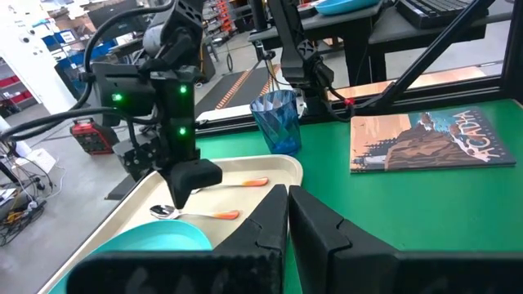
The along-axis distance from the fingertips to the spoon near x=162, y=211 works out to 32.7cm.
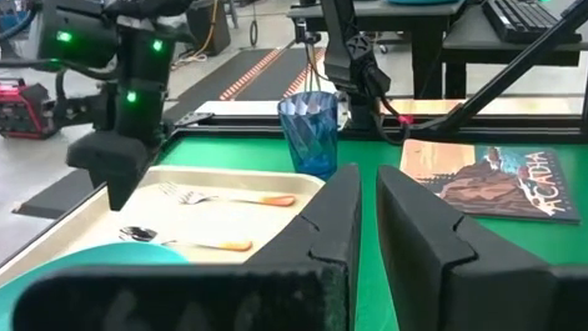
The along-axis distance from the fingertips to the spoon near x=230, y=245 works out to 30.9cm.
